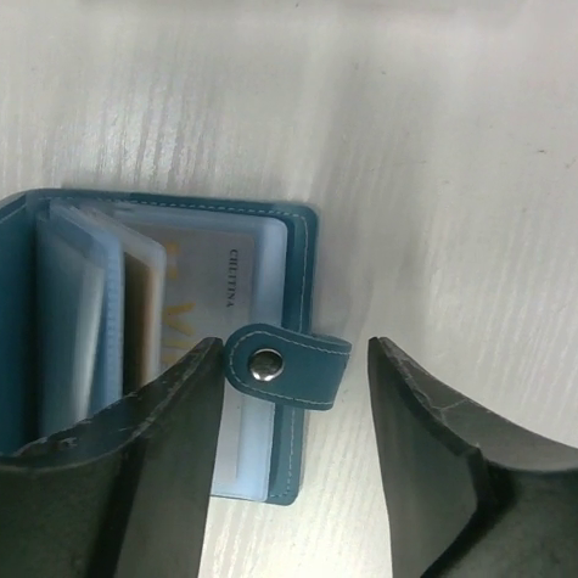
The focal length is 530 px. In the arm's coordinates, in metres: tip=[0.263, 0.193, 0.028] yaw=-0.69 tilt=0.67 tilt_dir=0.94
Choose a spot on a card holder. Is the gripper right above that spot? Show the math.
Card holder: pixel (282, 362)
Spot straight below the gripper: (294, 347)
Gap right in the image ≈ -0.003 m
Gap up in the image ≈ 0.000 m
Image right, in the arm's axes = (cos(yaw), sin(yaw)) = (cos(-0.69), sin(-0.69)) = (0.771, -0.637)
Image up, in the arm's axes = (-sin(yaw), cos(yaw)) = (0.637, 0.771)
Move = gap right * image right + gap up * image up = -0.003 * (0.771, -0.637) + 0.000 * (0.637, 0.771) = (-0.002, 0.002) m
Target = tip + move = (0.263, 0.193) + (-0.002, 0.002) = (0.261, 0.195) m
Length of the move = sqrt((-0.002)^2 + 0.002^2) = 0.003 m
Lined up (within 0.02 m)? 0.003 < 0.02, so yes
